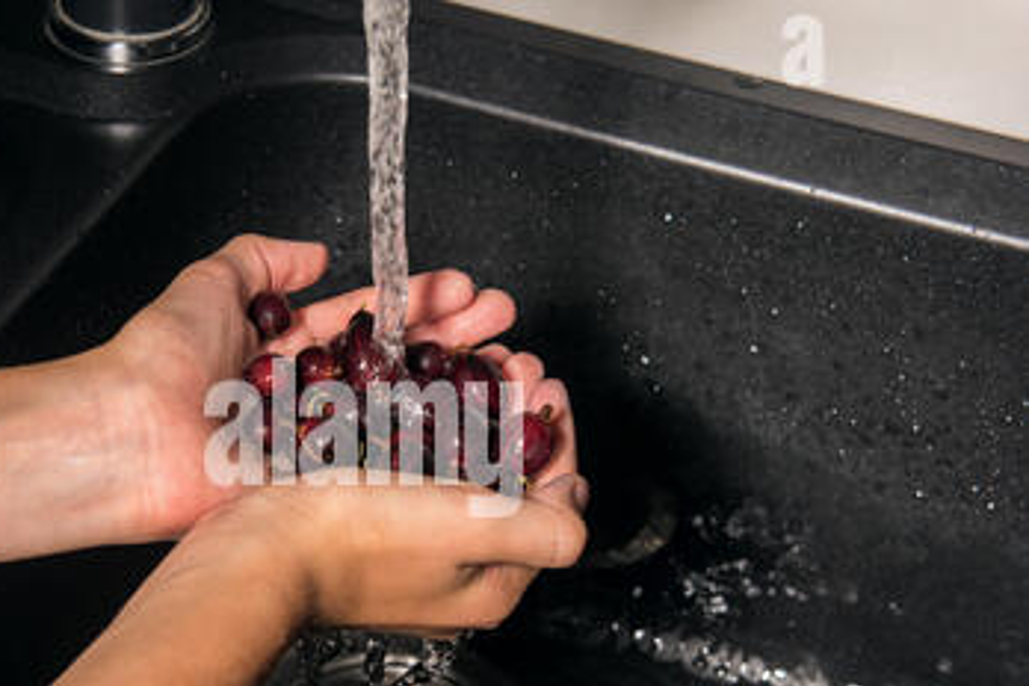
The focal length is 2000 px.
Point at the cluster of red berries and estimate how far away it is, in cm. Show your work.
Pixel: (391, 371)
Endpoints: (249, 362), (551, 447)
Span in pixels = √((551 − 249)² + (447 − 362)²) = 314 px
Real span ≈ 10.3 cm
Depth = focal length × real span ÷ span in pixels = 2000 × 10.3 ÷ 314 = 65.6 cm
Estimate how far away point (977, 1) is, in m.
0.69
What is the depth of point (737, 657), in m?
0.73
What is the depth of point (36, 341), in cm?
65.3
